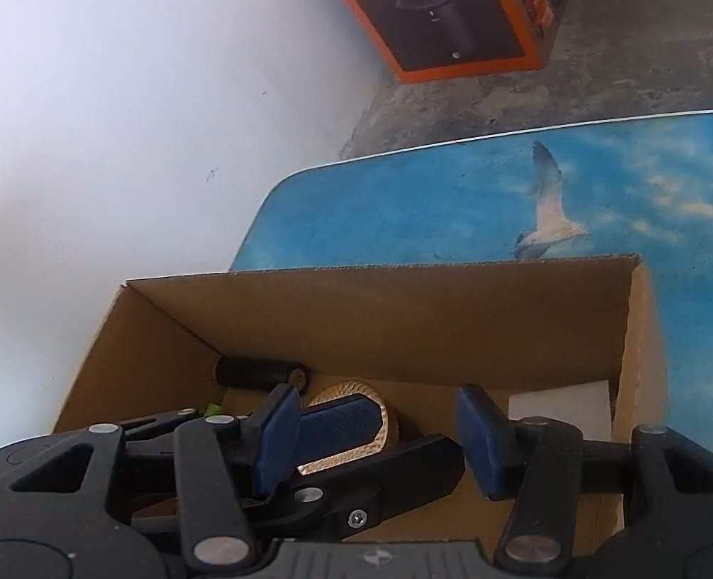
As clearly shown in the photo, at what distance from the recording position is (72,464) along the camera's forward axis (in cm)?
8.0

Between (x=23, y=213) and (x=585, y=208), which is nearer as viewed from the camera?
(x=585, y=208)

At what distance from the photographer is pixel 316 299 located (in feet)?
0.80

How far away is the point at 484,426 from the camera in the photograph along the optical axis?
0.10 metres

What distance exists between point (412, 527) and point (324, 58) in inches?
47.80

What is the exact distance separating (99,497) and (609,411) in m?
0.20

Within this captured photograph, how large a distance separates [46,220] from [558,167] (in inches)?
30.51

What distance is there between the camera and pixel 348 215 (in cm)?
43.1

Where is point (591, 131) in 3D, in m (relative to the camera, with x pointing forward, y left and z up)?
(0.331, -0.162, 0.108)

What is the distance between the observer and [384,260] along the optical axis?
0.38 meters

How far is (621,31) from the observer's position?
103.1 centimetres

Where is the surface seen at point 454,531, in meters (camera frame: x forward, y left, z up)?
(0.238, -0.046, -0.118)

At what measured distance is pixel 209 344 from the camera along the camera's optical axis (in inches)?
14.56

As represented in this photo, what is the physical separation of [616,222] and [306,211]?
270 mm

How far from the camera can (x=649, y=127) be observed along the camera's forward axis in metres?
0.30

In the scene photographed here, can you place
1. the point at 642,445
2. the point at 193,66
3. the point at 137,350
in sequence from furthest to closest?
1. the point at 193,66
2. the point at 137,350
3. the point at 642,445

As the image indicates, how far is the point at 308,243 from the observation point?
0.44m

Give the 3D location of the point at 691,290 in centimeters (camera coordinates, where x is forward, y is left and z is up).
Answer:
(23.5, -17.1, -0.2)

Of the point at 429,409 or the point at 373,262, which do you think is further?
the point at 373,262

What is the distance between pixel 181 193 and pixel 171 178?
3.7cm

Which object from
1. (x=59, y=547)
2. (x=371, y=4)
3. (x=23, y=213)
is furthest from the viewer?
(x=371, y=4)

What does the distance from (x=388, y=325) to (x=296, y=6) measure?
115.9 cm

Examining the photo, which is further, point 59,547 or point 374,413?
point 374,413
